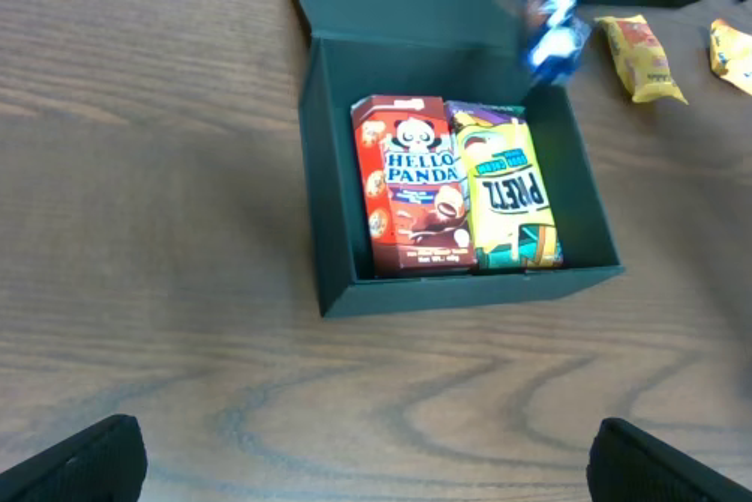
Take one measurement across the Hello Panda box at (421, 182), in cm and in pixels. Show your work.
Actual size ≈ 7.6 cm
Edges: (364, 191), (465, 176)
Size in pixels = √((465 − 364)² + (191 − 176)²) = 102 px
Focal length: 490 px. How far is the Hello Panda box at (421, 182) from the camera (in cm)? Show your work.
Distance = focal length × actual size ÷ size in pixels = 490 × 7.6 ÷ 102 = 36.5 cm
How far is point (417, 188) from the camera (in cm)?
35.1
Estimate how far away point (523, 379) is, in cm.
37.7
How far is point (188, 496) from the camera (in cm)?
29.4
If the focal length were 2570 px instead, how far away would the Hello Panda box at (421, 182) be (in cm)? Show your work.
Distance = focal length × actual size ÷ size in pixels = 2570 × 7.6 ÷ 102 = 191.5 cm
